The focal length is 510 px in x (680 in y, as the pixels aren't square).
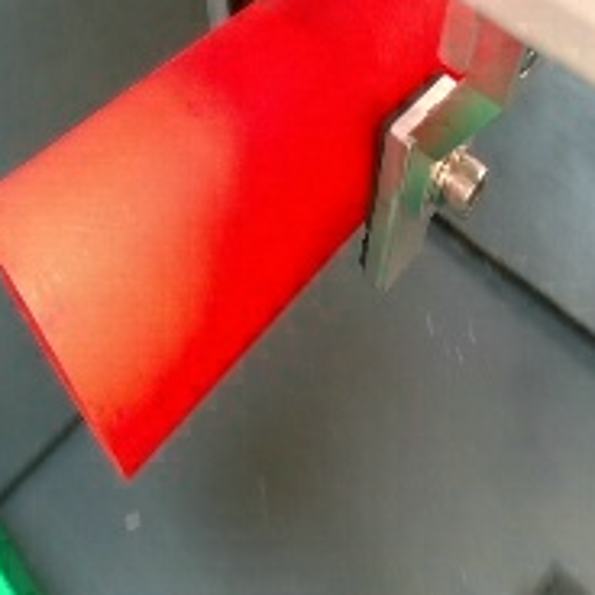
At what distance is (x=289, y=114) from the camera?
10.9 centimetres

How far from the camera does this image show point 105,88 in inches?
10.29

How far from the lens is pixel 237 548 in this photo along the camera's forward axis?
0.798 ft

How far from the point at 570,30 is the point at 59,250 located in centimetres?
8.2

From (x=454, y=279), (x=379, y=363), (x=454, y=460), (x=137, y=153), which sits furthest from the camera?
(x=454, y=279)

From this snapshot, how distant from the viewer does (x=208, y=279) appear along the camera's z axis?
0.327 ft

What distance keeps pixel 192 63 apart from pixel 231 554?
0.185 metres

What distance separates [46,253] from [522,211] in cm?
28.7

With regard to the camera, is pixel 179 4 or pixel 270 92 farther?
pixel 179 4

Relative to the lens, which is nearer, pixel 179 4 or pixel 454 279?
pixel 179 4

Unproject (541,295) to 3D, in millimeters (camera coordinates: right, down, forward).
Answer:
(147, -1, 307)

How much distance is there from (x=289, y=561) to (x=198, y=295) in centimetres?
17.2

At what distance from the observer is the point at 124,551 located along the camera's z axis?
0.789ft

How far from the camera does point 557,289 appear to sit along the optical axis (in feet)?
0.987

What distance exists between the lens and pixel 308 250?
0.383ft

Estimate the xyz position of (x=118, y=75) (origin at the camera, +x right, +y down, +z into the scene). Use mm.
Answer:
(-96, -89, 265)

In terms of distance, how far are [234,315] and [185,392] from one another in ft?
0.051

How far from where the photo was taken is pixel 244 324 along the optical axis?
10.9 centimetres

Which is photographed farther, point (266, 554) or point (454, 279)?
point (454, 279)

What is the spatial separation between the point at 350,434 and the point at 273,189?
0.602ft

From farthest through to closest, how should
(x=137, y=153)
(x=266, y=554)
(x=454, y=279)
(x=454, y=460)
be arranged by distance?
1. (x=454, y=279)
2. (x=454, y=460)
3. (x=266, y=554)
4. (x=137, y=153)

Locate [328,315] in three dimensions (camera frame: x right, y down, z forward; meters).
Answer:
(0.018, 0.008, 0.304)

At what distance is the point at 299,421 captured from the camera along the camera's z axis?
0.897 ft
